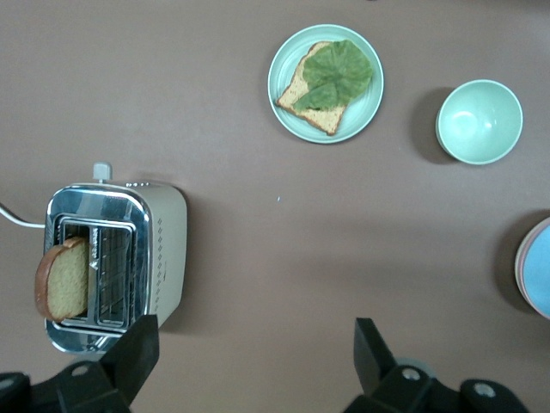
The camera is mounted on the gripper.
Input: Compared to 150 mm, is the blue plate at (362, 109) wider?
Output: Yes.
